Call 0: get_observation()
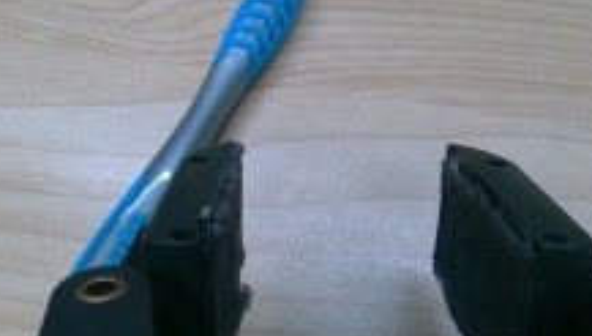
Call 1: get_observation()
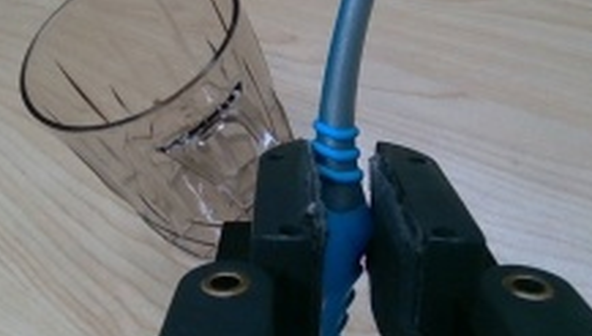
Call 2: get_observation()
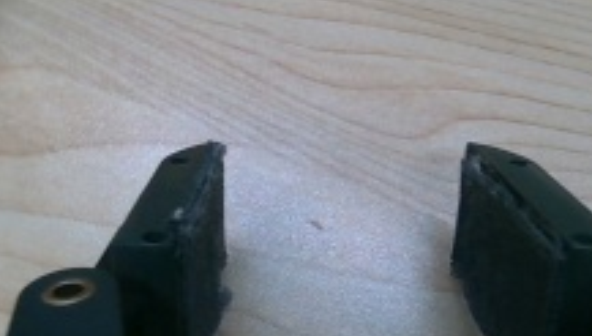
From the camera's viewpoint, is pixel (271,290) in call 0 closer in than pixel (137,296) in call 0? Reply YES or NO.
NO

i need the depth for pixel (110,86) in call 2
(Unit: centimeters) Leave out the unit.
13.3

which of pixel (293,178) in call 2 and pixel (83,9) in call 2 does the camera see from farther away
pixel (83,9) in call 2

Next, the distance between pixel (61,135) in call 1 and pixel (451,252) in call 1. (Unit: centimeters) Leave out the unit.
13.7

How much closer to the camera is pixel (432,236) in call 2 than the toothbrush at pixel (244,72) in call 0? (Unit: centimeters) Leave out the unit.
2.8

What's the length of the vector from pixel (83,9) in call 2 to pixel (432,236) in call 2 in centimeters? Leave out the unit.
9.9

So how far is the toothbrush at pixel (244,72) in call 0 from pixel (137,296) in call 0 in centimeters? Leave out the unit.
8.1

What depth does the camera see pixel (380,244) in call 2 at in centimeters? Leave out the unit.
11.1

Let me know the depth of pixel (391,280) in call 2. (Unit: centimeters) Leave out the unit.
10.8

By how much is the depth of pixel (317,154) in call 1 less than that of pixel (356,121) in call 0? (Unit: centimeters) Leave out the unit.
4.1

